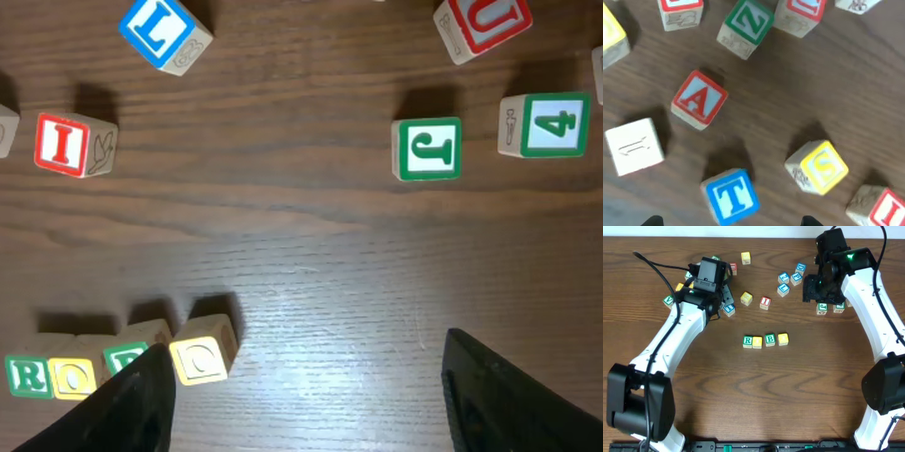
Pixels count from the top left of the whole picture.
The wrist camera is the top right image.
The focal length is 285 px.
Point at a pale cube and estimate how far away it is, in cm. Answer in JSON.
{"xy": [634, 147], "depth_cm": 17.9}
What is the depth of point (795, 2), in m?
0.21
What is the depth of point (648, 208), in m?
0.21
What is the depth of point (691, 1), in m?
0.20
